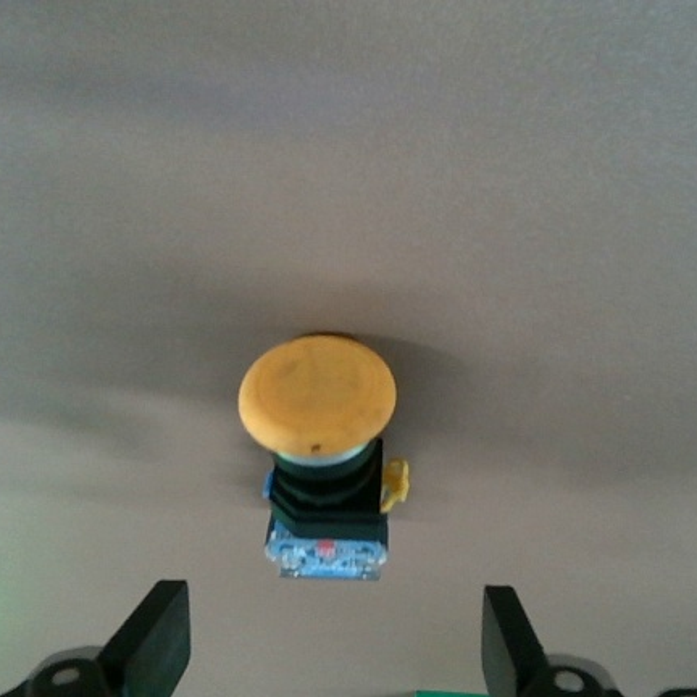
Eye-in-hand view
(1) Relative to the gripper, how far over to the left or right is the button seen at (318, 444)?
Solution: That's 0.1 inches left.
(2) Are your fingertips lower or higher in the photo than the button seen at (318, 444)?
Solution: In the photo, the fingertips appear lower than the button seen at (318, 444).
